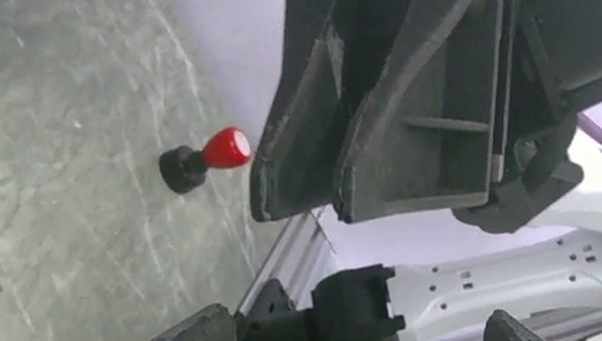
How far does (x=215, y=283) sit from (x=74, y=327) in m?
0.179

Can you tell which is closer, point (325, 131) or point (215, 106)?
point (325, 131)

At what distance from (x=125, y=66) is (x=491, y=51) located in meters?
0.465

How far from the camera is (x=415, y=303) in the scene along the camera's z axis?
50.6 centimetres

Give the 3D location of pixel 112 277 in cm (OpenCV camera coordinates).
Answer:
(-13.6, 7.9, 47.1)

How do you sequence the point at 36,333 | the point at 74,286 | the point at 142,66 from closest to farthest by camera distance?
1. the point at 36,333
2. the point at 74,286
3. the point at 142,66

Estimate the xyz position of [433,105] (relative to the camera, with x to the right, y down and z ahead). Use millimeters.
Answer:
(41, -20, 195)

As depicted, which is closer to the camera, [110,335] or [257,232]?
[110,335]

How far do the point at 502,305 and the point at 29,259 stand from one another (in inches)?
13.73

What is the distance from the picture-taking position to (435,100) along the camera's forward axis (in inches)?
7.71

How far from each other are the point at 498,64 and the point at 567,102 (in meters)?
0.109

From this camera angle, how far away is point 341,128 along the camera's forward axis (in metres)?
0.180

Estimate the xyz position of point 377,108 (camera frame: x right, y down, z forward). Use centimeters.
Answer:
(1.8, -1.4, 14.9)

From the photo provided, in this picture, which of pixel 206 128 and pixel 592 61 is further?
pixel 206 128

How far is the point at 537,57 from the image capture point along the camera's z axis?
10.49 inches

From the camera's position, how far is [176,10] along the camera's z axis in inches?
29.10

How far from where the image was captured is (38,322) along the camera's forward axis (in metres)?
0.397

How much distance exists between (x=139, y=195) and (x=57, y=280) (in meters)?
0.131

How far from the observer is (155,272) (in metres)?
0.517

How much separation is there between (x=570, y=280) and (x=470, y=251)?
0.341 meters

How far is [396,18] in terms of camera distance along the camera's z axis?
205mm

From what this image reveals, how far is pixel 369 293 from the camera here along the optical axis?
0.520 meters

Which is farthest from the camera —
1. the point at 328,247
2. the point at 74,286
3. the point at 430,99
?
the point at 328,247
